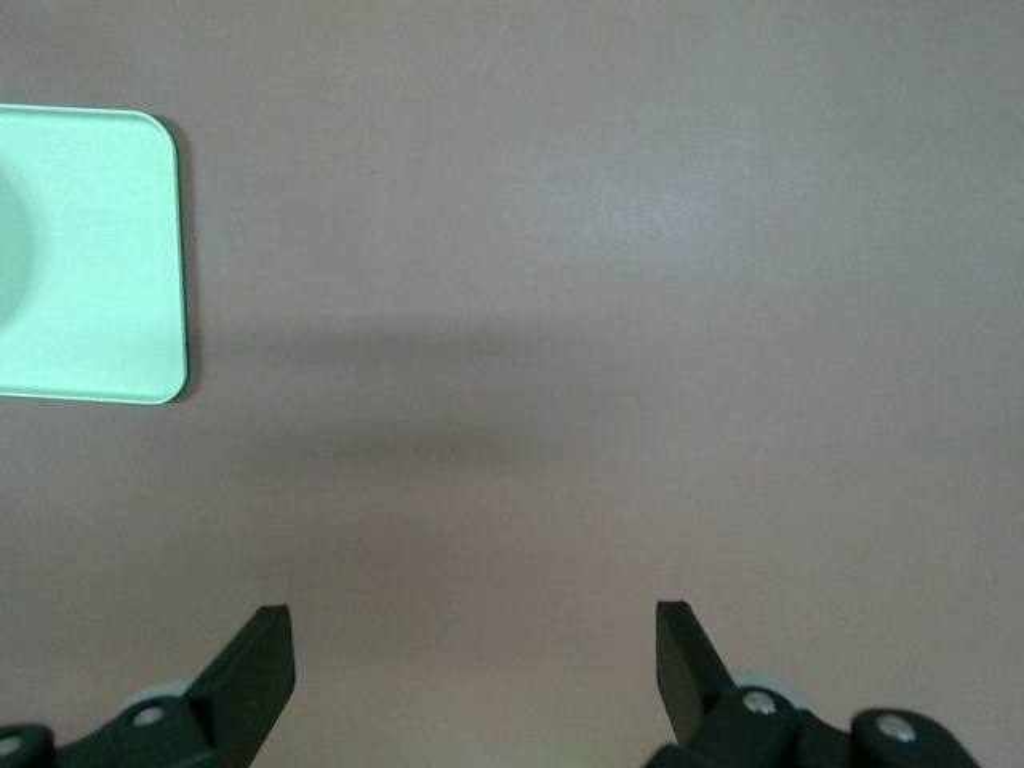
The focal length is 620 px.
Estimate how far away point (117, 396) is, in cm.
59.7
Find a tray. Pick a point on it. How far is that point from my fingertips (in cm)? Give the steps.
Where the fingertips would meet: at (475, 611), depth: about 16.4 cm
Tray: at (90, 228), depth: about 56.8 cm
Forward = object depth - fingertip depth = 56.8 - 16.4 = 40.4 cm
Right of the fingertips: about -38.3 cm
Down from the fingertips: about -20.7 cm
Straight-line distance = sqrt(forward^2 + right^2 + down^2) = sqrt(40.4^2 + (-38.3)^2 + (-20.7)^2) = 59.4 cm
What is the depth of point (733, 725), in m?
0.10
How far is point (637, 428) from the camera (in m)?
0.58
